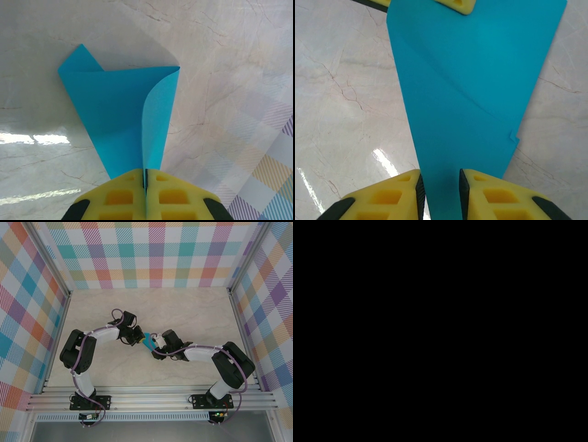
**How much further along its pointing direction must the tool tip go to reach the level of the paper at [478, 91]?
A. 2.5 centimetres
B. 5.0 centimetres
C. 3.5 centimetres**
B. 5.0 centimetres

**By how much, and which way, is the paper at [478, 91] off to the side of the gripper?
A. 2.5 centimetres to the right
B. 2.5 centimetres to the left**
A. 2.5 centimetres to the right

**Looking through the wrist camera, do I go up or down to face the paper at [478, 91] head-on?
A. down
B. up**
B. up

